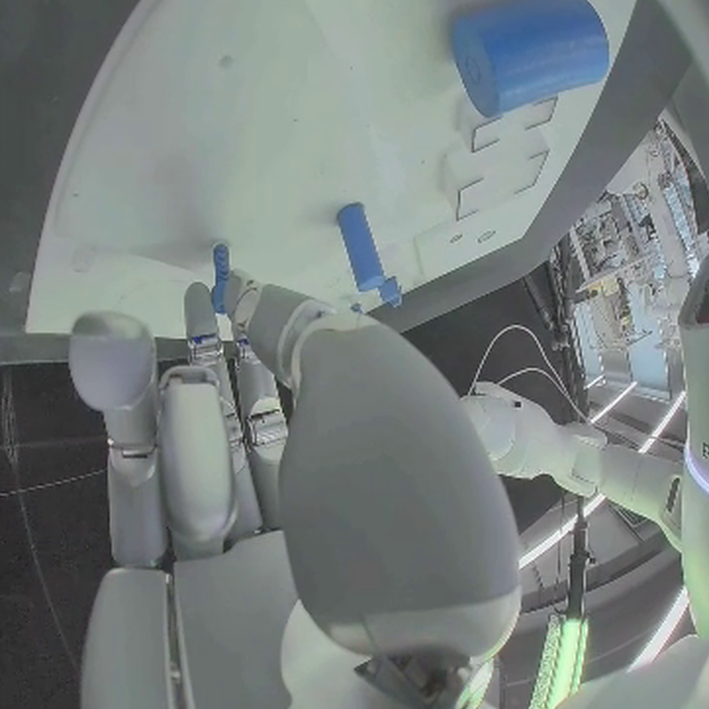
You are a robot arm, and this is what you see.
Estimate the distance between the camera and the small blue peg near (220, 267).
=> about 11.5 cm
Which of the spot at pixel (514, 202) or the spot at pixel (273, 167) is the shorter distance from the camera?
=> the spot at pixel (273, 167)
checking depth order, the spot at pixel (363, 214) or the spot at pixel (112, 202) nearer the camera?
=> the spot at pixel (112, 202)
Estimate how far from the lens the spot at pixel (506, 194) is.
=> about 16.8 cm
